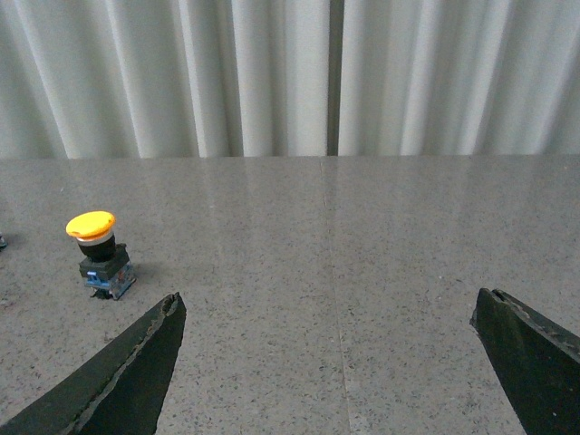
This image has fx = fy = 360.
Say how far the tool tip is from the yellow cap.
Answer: 278mm
